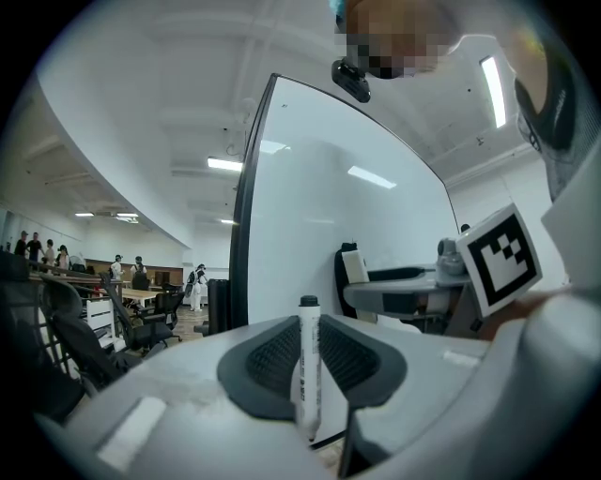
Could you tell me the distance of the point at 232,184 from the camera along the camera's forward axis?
3030 millimetres

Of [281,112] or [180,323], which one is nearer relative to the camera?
[281,112]

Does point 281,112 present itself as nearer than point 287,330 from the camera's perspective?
No

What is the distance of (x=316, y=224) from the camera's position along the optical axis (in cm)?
19.8

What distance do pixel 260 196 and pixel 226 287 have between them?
11.6 centimetres

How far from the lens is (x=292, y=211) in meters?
0.187

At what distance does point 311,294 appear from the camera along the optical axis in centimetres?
17.3

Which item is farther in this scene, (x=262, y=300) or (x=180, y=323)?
(x=180, y=323)

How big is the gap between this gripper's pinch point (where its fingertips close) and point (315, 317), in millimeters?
11

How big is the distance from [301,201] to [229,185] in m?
3.565

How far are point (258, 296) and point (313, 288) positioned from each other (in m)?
0.068

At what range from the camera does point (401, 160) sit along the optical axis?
1.313 ft

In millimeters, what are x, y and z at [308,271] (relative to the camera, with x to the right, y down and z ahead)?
(8, 38, 178)

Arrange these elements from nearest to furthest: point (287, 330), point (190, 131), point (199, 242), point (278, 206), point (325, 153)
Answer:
point (287, 330) → point (278, 206) → point (325, 153) → point (190, 131) → point (199, 242)

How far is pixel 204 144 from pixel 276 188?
3.094 meters

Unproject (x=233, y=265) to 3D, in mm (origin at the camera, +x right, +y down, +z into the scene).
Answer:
(-73, 26, 141)

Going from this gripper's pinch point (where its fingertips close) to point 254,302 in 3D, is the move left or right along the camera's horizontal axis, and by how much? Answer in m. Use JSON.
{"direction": "left", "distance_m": 0.060}

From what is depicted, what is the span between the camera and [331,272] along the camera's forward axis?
190 millimetres

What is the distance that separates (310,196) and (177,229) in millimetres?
4421

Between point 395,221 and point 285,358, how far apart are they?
0.327 meters

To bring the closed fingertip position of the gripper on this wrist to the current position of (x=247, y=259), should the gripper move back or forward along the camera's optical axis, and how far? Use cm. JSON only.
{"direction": "forward", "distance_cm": 4.0}

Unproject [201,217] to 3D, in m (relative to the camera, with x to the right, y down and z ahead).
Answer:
(-2.949, -0.696, 3.631)

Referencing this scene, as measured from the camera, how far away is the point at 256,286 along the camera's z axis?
0.149 metres

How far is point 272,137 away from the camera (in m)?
0.204

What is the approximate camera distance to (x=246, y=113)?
1.650 m

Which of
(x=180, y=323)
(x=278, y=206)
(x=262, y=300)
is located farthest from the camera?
(x=180, y=323)

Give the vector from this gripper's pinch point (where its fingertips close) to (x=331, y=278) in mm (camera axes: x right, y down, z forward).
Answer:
(32, -2, 78)
